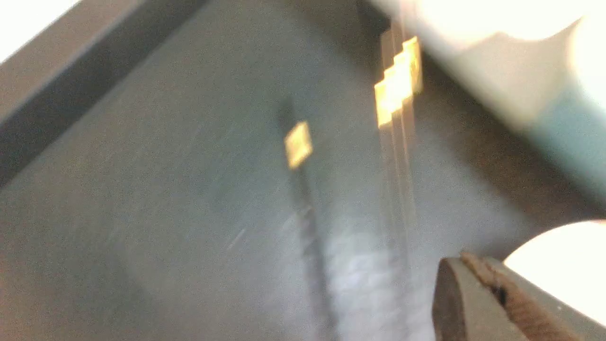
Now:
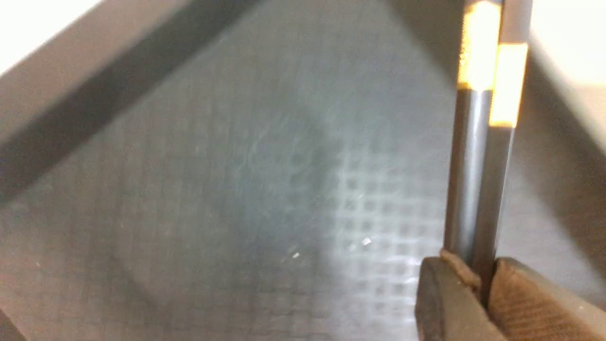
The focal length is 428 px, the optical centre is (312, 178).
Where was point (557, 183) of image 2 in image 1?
[463, 134]
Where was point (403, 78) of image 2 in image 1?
[315, 66]
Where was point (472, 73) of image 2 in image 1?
moved
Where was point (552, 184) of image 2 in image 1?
[459, 136]
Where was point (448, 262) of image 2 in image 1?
on the gripper
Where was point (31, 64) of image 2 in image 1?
out of view
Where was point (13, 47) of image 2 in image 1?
out of view
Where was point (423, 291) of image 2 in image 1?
on the gripper
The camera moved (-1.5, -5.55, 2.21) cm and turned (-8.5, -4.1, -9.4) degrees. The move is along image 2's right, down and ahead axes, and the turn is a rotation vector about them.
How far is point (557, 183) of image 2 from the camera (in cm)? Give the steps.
In image 1: (463, 134)
Lens distortion: small
With the camera's turn undone = (463, 134) rotated by (8.5, 4.1, 9.4) degrees = (513, 96)
Parallax in y = 96 - 183 = -87 px
Pixels from centre = 96 - 178 = -82 px
Depth = (focal length × move down - pixels from centre × move ahead) / parallax = (428 × (-5.55) - (-82) × 2.21) / (-87) = (-2375.4 - (-181.22)) / (-87) = -2194.18 / (-87) = 25.2 cm
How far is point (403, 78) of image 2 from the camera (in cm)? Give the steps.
In image 1: (315, 66)
Lens distortion: small
With the camera's turn undone = (315, 66) rotated by (8.5, 4.1, 9.4) degrees = (371, -1)
Parallax in y = -1 - 78 = -79 px
Pixels from centre = -1 - 178 = -179 px
Depth = (focal length × move down - pixels from centre × move ahead) / parallax = (428 × (-5.55) - (-179) × 2.21) / (-79) = (-2375.4 - (-395.59)) / (-79) = -1979.81 / (-79) = 25.1 cm
